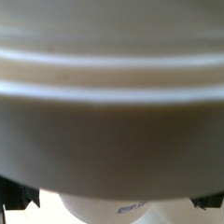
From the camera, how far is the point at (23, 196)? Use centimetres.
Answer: 7 centimetres
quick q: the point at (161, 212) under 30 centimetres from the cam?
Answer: yes
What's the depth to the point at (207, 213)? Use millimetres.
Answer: 210 millimetres
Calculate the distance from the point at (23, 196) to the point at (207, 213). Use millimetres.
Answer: 200 millimetres
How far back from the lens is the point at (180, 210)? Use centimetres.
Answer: 21 centimetres
